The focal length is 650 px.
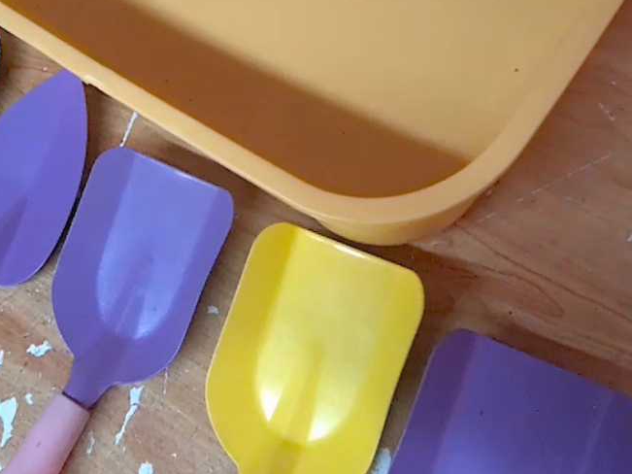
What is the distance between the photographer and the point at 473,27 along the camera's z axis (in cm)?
29.6

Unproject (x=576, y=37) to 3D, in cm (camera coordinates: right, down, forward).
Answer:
(7.6, -5.7, 20.8)

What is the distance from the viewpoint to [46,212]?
296mm

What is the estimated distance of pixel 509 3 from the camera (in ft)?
0.974

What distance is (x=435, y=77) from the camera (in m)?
0.292

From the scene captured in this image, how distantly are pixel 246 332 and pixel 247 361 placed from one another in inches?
0.42

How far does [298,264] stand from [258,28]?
11.9 cm

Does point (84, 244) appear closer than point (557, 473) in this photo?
No

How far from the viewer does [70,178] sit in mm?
297

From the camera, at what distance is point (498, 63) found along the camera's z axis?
0.289 meters

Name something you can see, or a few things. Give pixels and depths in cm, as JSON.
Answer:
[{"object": "storage box", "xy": [401, 225], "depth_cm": 20.7}]

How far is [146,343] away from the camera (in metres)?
0.264

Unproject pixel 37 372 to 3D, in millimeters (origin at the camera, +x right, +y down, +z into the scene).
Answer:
(-126, 56, 279)

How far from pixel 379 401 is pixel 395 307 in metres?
0.032

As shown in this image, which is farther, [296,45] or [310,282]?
[296,45]

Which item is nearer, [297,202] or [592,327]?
[297,202]

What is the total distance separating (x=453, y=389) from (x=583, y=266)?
0.068 meters

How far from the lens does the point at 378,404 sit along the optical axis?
240 millimetres
